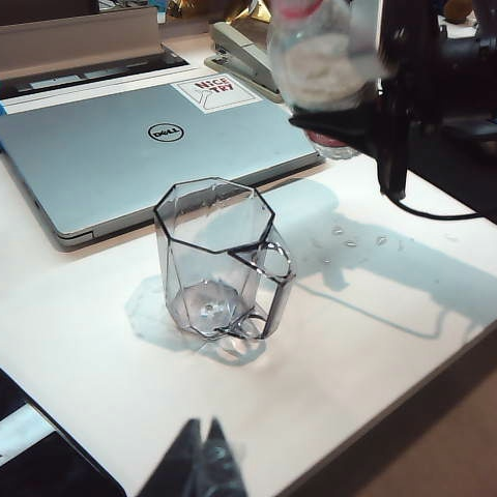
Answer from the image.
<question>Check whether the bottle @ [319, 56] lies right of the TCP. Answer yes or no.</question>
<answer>Yes</answer>
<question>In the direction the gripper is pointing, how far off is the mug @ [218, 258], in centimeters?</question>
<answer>18.9</answer>
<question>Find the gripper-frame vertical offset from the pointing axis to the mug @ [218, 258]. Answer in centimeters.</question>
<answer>down 6.7</answer>
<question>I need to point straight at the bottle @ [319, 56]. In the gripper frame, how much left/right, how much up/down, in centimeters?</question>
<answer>right 5.3, up 4.0</answer>
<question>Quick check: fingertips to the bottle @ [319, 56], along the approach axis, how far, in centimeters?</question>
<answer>27.0</answer>
